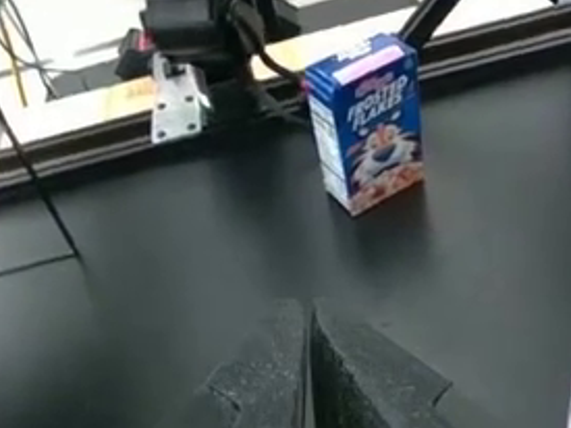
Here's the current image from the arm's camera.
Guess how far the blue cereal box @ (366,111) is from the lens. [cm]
around 49.0 cm
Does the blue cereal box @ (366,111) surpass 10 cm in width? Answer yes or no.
no
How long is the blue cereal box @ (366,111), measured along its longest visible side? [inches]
around 5.1 in
